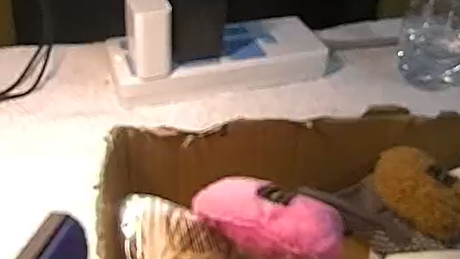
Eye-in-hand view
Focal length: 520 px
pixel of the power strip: (229, 63)
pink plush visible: Y
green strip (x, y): Green strip not visible
